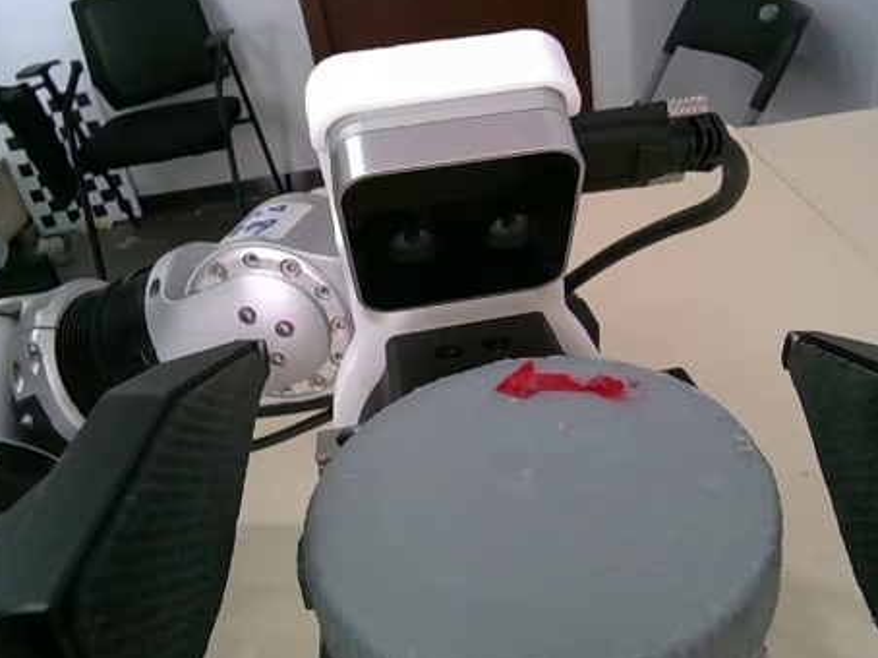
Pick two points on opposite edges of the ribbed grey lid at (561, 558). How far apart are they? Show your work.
Physical size ≈ 4.5 cm
Endpoints: (306, 558), (778, 558)
Apparent size = 778 - 306 = 472 px
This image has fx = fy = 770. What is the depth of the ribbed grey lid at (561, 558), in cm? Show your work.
Distance from the camera = focal length · physical size / apparent size = 770 · 4.5 / 472 = 7.3 cm
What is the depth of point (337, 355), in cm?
24.2
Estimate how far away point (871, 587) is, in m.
0.083
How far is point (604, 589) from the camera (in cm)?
6.6
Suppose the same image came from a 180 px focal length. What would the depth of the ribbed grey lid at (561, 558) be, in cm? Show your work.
Distance from the camera = focal length · physical size / apparent size = 180 · 4.5 / 472 = 1.7 cm
